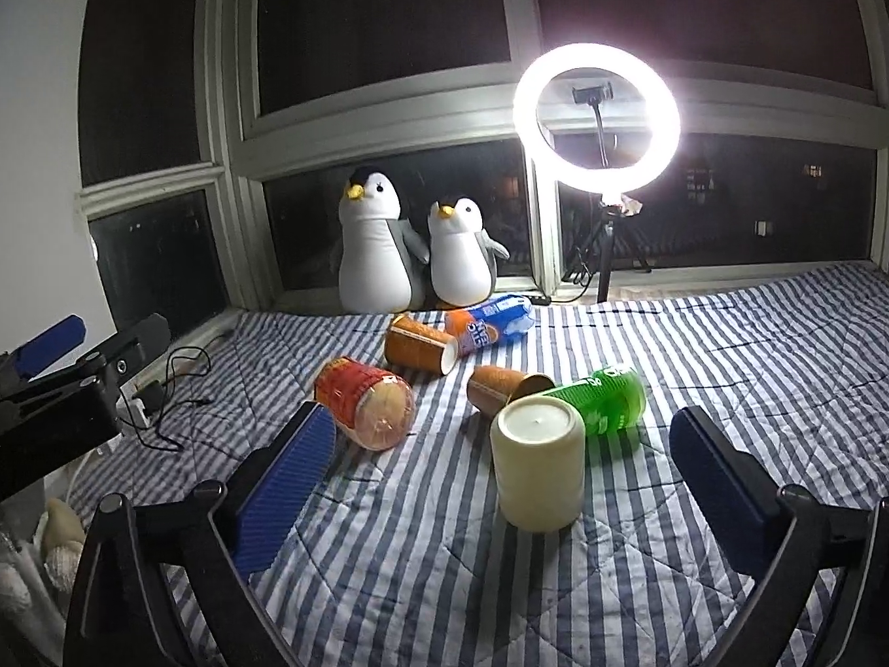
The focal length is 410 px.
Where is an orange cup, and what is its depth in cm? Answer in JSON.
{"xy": [420, 347], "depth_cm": 54.2}
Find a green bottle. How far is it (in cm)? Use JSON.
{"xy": [597, 399], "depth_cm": 38.0}
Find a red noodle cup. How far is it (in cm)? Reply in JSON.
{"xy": [365, 402], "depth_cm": 38.4}
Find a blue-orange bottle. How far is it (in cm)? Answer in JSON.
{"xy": [492, 324], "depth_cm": 60.1}
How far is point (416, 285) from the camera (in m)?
0.80
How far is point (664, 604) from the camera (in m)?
0.21
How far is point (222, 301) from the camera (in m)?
0.87
